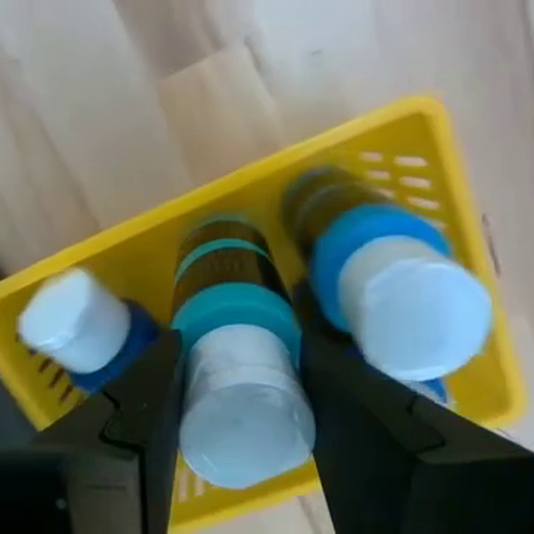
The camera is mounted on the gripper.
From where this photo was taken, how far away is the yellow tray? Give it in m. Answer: 0.150
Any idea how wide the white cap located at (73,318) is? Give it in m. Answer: 0.031
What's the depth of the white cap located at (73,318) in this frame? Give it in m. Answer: 0.139
